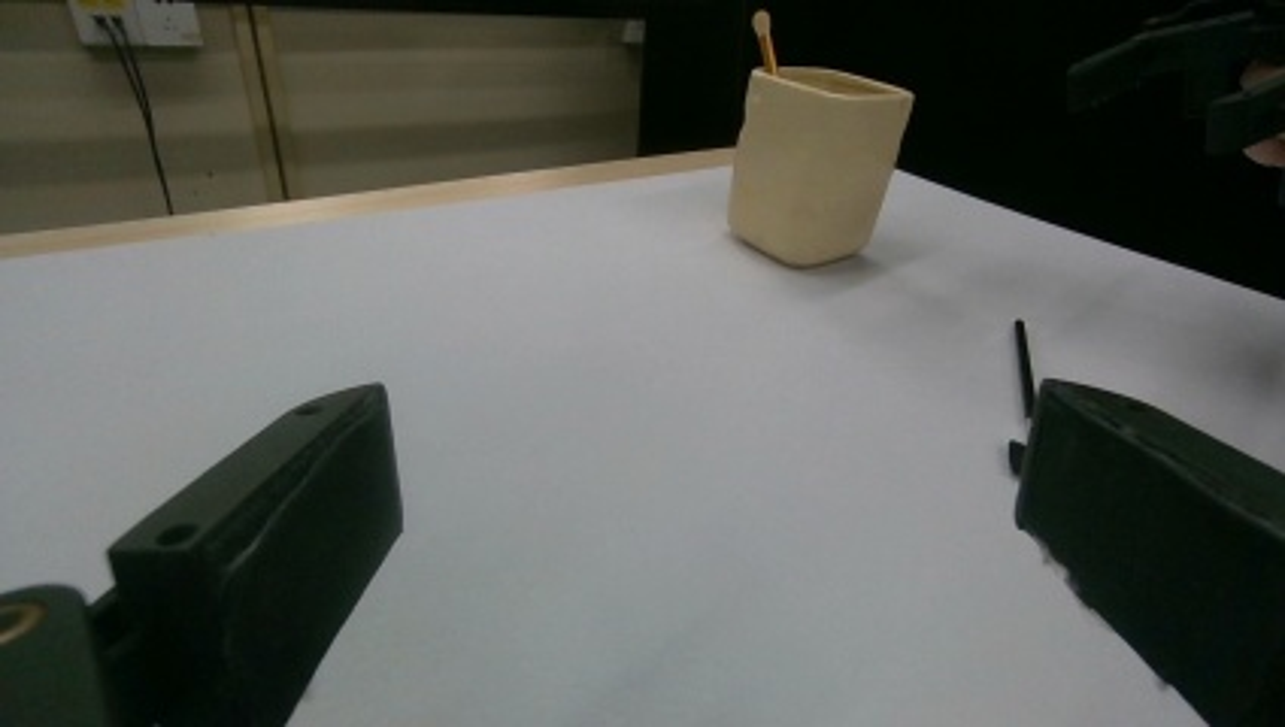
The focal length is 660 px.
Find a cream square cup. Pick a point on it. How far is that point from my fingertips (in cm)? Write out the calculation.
Where the fingertips would meet: at (703, 401), depth: about 11.2 cm
Cream square cup: at (819, 143), depth: about 38.3 cm
Forward = object depth - fingertip depth = 38.3 - 11.2 = 27.1 cm
Right of the fingertips: about 9.4 cm
Down from the fingertips: about -13.5 cm
Total distance = sqrt(forward^2 + right^2 + down^2) = sqrt(27.1^2 + 9.4^2 + (-13.5)^2) = 31.7 cm
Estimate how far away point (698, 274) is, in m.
0.410
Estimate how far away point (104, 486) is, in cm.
21.8
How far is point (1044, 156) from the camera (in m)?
0.846
